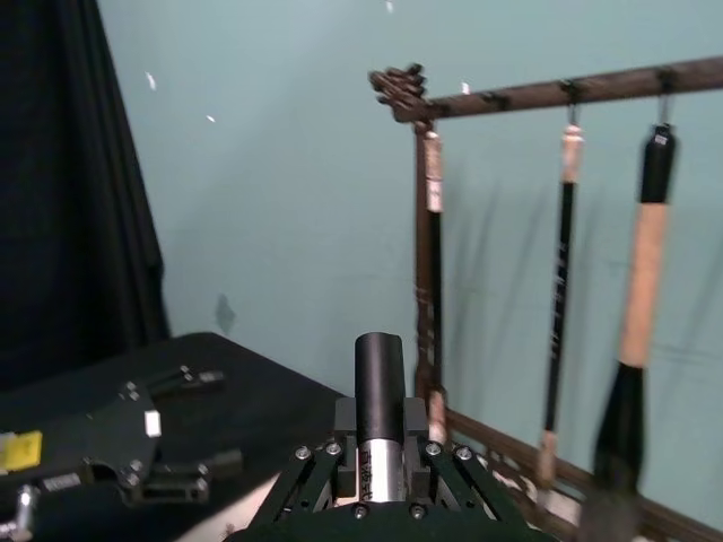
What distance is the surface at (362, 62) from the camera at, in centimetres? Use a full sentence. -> Relative to the camera, the surface at (362, 62) sits at a depth of 46.6 cm.
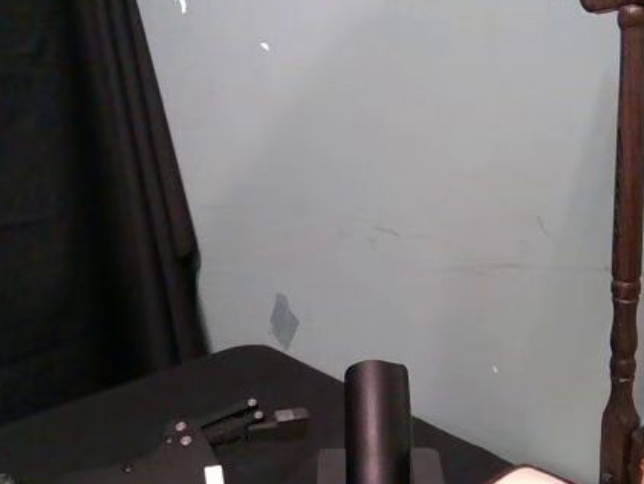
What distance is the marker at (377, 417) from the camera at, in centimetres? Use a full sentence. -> Relative to the camera, the marker at (377, 417) sits at a depth of 16.1 cm.
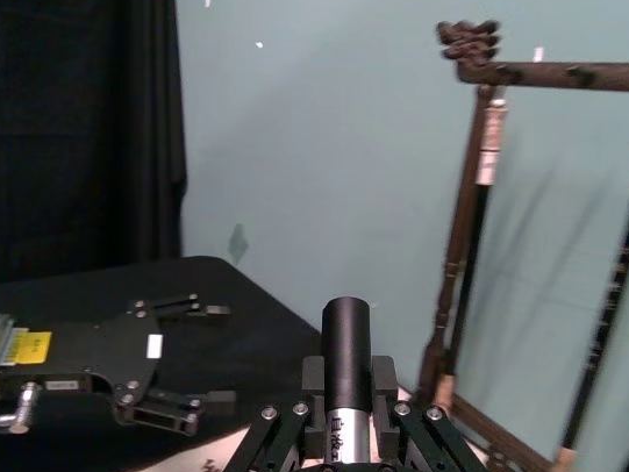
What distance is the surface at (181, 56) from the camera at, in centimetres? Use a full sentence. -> Relative to the camera, the surface at (181, 56) sits at a depth of 91.9 cm.
